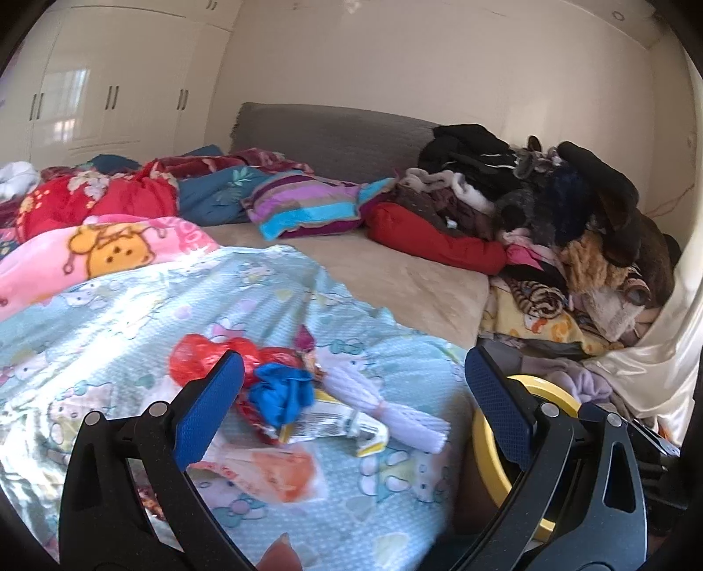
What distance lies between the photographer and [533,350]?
0.80 m

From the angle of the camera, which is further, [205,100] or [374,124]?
[205,100]

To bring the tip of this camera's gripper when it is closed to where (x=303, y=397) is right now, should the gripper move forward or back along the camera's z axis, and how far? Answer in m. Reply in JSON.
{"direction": "forward", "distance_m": 0.114}

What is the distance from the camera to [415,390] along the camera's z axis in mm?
328

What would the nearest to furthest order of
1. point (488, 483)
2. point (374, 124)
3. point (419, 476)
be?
1. point (488, 483)
2. point (419, 476)
3. point (374, 124)

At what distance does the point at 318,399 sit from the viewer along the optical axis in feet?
0.82

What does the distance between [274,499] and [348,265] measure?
1.927ft

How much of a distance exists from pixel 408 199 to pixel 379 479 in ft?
2.83

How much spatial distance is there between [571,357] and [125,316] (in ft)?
4.04

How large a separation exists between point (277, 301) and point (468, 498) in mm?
408

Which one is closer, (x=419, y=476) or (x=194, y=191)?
(x=419, y=476)

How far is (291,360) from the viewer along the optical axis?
0.29 m

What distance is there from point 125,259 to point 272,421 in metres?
0.44

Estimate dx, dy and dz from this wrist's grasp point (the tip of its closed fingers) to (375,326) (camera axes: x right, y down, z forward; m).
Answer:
(0.039, 0.040, 0.302)

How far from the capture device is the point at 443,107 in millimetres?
1432

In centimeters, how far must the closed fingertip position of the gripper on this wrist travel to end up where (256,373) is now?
15.9

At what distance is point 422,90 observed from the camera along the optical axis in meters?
1.45

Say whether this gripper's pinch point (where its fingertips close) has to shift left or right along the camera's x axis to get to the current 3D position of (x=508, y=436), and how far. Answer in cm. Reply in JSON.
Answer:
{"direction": "right", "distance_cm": 5.2}

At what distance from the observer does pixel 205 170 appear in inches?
42.77

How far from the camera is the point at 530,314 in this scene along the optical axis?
78.6cm

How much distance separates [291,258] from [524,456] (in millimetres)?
634

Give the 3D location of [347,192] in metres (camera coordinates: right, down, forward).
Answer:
(-0.013, -0.321, 0.956)

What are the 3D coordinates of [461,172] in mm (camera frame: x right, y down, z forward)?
(446, -435, 970)

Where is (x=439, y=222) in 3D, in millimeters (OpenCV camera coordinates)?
(319, -210, 929)

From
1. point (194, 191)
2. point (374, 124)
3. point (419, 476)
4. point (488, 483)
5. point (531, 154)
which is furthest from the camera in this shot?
point (374, 124)

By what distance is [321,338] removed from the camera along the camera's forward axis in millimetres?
388

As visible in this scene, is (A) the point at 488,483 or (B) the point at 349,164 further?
(B) the point at 349,164
